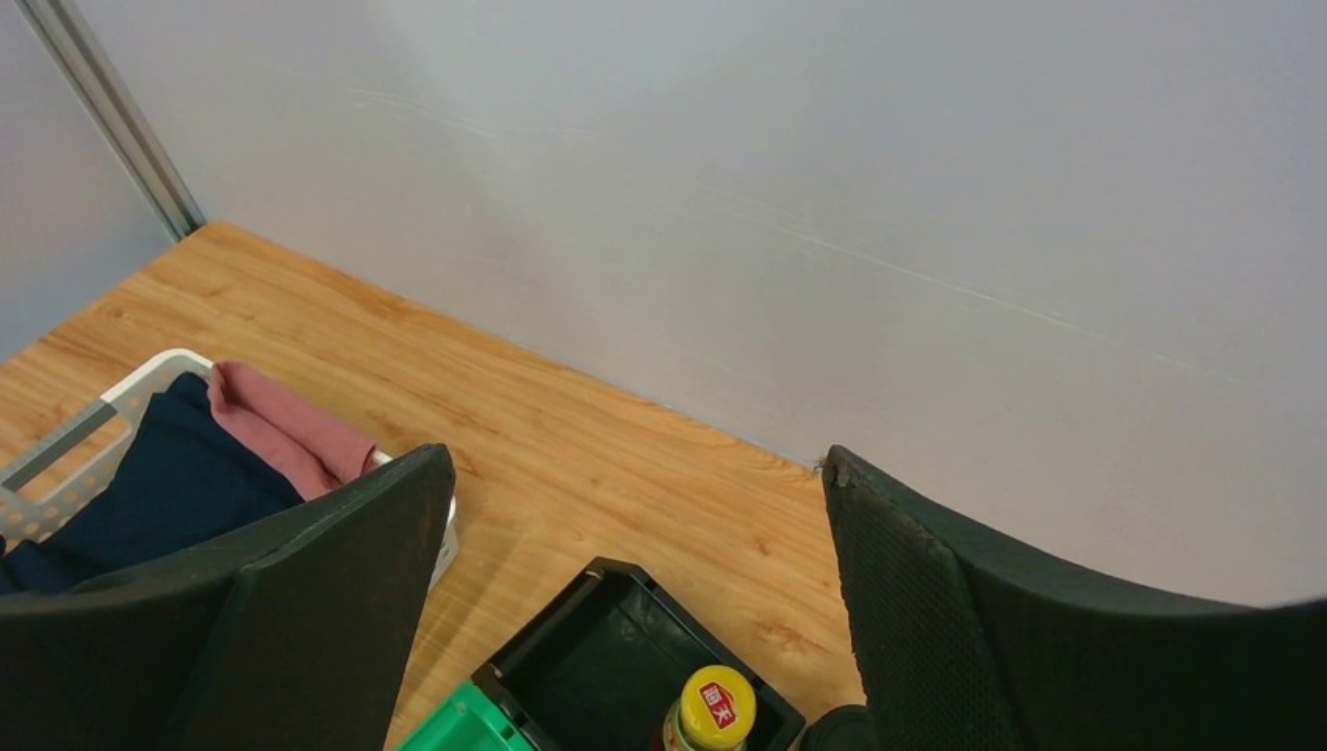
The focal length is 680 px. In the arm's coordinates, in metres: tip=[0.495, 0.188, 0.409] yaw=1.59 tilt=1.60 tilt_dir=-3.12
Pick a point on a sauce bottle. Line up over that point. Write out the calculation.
Sauce bottle: at (711, 712)
Going straight down, the gripper lands: below the picture
Error right in the picture ≈ 0.041 m
Error up in the picture ≈ 0.000 m
Picture right, in the arm's axes = (cos(yaw), sin(yaw)) = (cos(1.59), sin(1.59)) = (-0.019, 1.000)
Picture up, in the arm's axes = (-sin(yaw), cos(yaw)) = (-1.000, -0.019)
Move = error right × picture right + error up × picture up = 0.041 × (-0.019, 1.000) + 0.000 × (-1.000, -0.019) = (-0.001, 0.041) m
Goal = tip + move = (0.495, 0.188) + (-0.001, 0.041) = (0.494, 0.229) m
Length of the move = √((-0.001)² + 0.041²) = 0.041 m
Lined up to begin with (within 0.02 m)? 0.041 ≥ 0.02, so no
